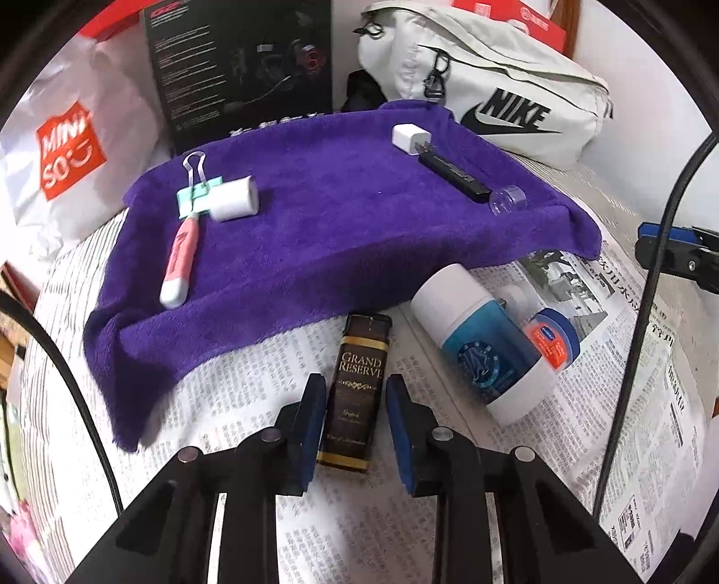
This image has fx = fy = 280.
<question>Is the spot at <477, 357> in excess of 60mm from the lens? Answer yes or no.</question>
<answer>Yes</answer>
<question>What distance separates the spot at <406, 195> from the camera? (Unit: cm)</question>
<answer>Somewhere near 20.2cm.</answer>
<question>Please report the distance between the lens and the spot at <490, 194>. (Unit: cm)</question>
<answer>The camera is 19.3cm from the spot at <490, 194>.</answer>
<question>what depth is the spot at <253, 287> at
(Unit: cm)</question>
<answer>It's 11.4cm away.</answer>
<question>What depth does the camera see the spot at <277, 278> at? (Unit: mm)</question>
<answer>Maybe 116mm.</answer>
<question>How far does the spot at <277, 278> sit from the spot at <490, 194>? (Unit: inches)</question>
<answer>Just about 7.3in.</answer>
